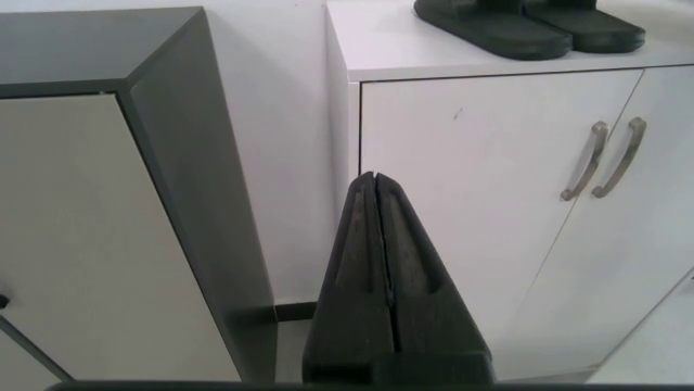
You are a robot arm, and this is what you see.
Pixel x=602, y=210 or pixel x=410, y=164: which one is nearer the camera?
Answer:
pixel x=410, y=164
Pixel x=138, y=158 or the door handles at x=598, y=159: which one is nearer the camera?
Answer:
pixel x=138, y=158
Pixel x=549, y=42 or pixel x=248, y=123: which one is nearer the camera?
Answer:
pixel x=549, y=42
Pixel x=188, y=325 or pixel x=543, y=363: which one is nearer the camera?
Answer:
pixel x=188, y=325
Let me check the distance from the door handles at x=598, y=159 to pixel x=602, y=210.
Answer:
around 84 mm
